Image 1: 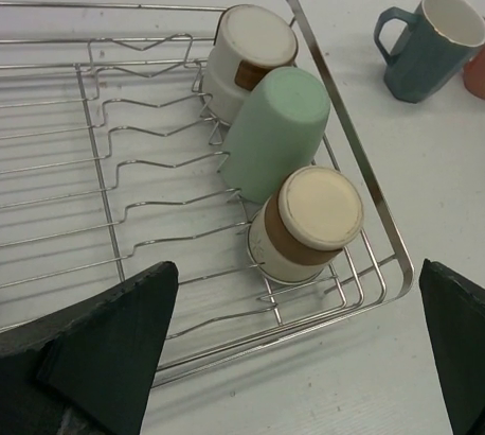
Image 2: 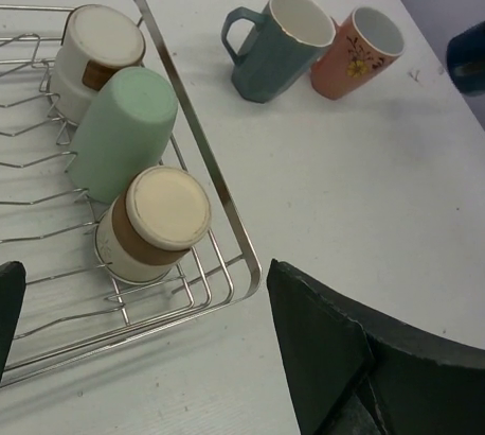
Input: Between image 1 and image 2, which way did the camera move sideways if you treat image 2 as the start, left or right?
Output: left
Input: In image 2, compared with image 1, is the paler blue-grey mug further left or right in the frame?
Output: left
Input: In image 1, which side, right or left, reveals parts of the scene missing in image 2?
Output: left
